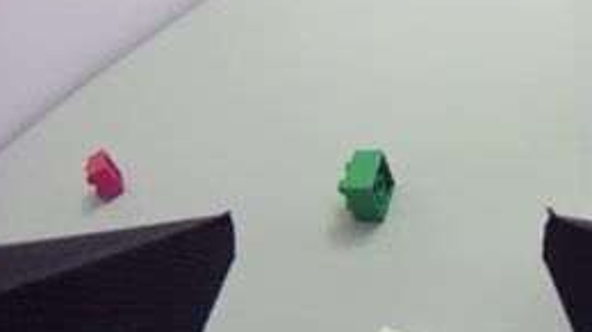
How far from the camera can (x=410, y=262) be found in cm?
28.4

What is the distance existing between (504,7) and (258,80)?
0.240 meters

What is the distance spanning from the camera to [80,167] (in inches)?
19.56

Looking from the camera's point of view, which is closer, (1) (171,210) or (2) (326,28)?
(1) (171,210)

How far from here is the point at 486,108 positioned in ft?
1.140

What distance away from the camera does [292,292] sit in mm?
300

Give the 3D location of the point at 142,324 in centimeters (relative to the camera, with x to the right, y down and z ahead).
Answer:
(-2.6, 2.6, 8.1)

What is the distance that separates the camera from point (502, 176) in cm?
30.0

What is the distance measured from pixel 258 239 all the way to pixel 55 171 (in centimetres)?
28.8

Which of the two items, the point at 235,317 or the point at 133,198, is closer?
the point at 235,317

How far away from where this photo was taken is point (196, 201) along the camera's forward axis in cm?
39.2

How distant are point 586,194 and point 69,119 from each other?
554 mm

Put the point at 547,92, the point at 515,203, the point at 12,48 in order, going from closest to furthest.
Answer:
the point at 515,203 < the point at 547,92 < the point at 12,48

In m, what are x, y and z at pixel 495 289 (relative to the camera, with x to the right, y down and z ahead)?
(0.100, 0.067, 0.250)

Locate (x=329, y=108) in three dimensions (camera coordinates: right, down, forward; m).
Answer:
(0.026, -0.047, 0.416)

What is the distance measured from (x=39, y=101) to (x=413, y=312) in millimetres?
577

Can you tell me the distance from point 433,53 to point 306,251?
20.9cm

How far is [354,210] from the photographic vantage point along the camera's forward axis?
12.39 inches

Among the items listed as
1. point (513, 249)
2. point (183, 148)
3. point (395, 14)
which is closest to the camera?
point (513, 249)

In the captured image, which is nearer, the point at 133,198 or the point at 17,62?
the point at 133,198

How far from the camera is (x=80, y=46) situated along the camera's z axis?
643 millimetres

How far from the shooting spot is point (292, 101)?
0.442m

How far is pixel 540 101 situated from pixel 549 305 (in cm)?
16.1
